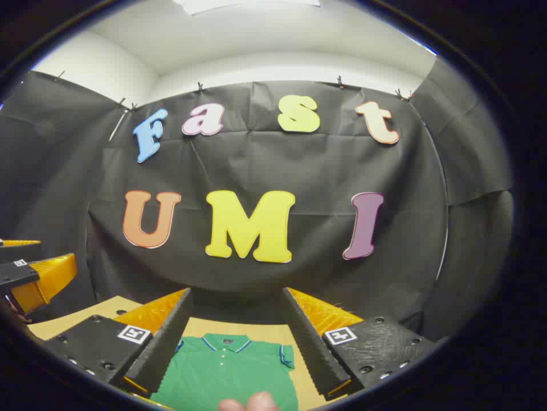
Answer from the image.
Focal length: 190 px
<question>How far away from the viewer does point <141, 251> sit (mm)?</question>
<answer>About 651 millimetres</answer>
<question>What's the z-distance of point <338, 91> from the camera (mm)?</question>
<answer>About 868 millimetres</answer>
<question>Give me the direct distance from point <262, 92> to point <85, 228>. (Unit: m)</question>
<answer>About 1.307 metres</answer>
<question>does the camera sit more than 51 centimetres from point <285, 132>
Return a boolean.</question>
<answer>True</answer>
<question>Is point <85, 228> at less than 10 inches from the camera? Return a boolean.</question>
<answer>False</answer>
